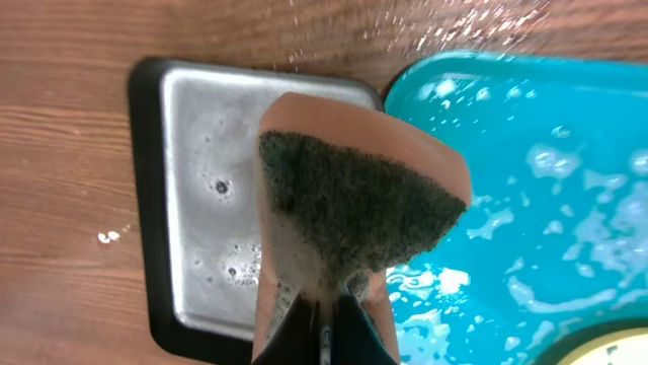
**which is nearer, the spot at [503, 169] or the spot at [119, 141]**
The spot at [503, 169]

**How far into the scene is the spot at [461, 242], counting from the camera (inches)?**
10.4 inches

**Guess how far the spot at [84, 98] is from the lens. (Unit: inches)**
11.3 inches

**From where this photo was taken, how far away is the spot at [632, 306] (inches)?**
10.1 inches

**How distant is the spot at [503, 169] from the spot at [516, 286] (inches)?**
4.0 inches

